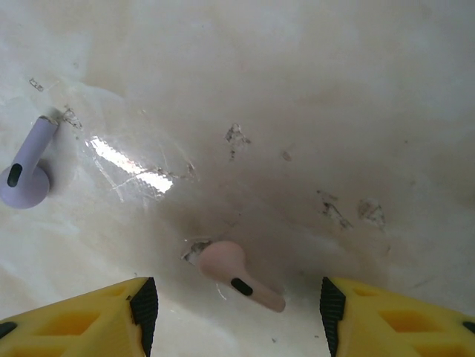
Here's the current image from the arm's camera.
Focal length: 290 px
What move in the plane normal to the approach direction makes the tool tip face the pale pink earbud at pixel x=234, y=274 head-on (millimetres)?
Left 2 mm, up 9 mm.
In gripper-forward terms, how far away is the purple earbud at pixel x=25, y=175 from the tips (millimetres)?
15 mm.
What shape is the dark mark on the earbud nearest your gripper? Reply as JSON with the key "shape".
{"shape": "oval"}
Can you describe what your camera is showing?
Two pastel earbuds lie on a shiny, scuffed, pale surface, with the yellow and black fingers of a gripper at the bottom corners.
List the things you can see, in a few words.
Two earbuds, yellow-and-black gripper fingers, scuffed pale surface
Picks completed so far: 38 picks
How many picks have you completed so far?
I have completed 38 picks so far.
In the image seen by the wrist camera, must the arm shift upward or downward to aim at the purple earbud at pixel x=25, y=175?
Up.
